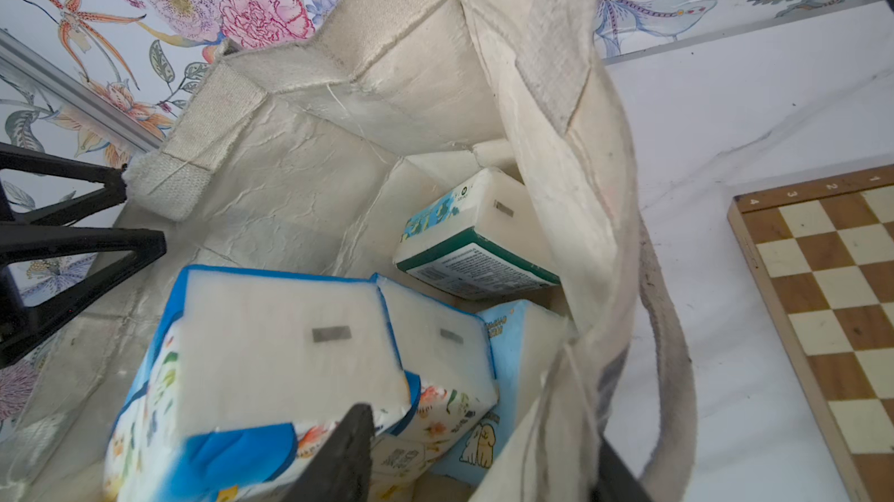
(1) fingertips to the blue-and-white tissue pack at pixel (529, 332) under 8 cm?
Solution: nope
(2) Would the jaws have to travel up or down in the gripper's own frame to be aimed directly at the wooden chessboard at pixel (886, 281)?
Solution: Shift down.
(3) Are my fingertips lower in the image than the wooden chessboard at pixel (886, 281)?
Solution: Yep.
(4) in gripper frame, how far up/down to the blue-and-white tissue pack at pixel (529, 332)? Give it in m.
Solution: Move the gripper 0.070 m down.
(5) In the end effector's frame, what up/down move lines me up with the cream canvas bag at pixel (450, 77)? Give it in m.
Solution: It's 0.057 m up.
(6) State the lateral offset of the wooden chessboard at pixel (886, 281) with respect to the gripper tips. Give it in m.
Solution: Close to 0.281 m right.
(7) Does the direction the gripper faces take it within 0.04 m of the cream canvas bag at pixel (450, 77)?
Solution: nope
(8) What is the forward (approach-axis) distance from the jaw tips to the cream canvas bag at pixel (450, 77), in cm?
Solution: Roughly 15.3 cm ahead of the tips.
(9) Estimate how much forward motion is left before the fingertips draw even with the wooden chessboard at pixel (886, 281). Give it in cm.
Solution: About 14.6 cm.
